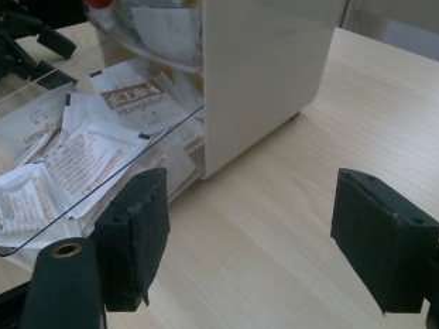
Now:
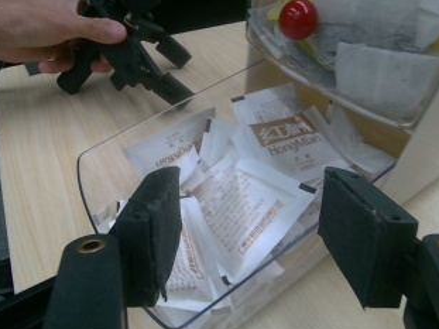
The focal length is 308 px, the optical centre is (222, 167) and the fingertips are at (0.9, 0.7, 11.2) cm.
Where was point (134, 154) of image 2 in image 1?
out of view
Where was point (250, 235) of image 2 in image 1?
[95, 180]
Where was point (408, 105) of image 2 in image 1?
[189, 51]
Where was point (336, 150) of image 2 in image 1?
[181, 106]
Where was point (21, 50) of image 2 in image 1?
out of view
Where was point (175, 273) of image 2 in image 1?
[27, 220]
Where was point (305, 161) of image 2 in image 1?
[152, 118]
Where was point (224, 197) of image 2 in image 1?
[66, 152]
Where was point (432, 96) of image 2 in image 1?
[201, 41]
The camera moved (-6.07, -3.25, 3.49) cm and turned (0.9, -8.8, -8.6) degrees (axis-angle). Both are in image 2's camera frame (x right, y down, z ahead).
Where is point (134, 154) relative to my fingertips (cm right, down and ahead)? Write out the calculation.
Match in image 1: out of view, so can't triangulate
Estimated depth ≈ 19.8 cm
Right of the camera = (x - centre x) · depth / focal length = (134 - 222) · 19.8 / 308 = -5.7 cm
Down from the camera = (y - centre y) · depth / focal length = (154 - 167) · 19.8 / 308 = -0.8 cm
Offset = (right, down, depth) - fingertips = (-5.7, -0.8, 19.8) - (0.9, 0.7, 11.2) = (-6.6, -1.5, 8.6) cm
If I closed now, would that point be between the fingertips? no
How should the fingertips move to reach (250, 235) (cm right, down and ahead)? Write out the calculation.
Match in image 1: (95, 180)
Lens distortion: small
With the camera's turn undone = (95, 180) rotated by (-0.9, 8.8, 8.6) degrees = (146, 169)
Disparity in x = 146 - 250 = -104 px
Pixels from centre = 146 - 222 = -76 px
Depth = (focal length · move right - pixels from centre · move ahead) / disparity = (308 · (-6.07) - (-76) · 3.49) / (-104) = (-1869.56 - (-265.24)) / (-104) = -1604.32 / (-104) = 15.4 cm
Right of the camera = (x - centre x) · depth / focal length = (250 - 222) · 15.4 / 308 = 1.4 cm
Down from the camera = (y - centre y) · depth / focal length = (235 - 167) · 15.4 / 308 = 3.4 cm
Offset = (right, down, depth) - fingertips = (1.4, 3.4, 15.4) - (0.9, 0.7, 11.2) = (0.5, 2.7, 4.2) cm
If I closed now, would that point be between the fingertips? no
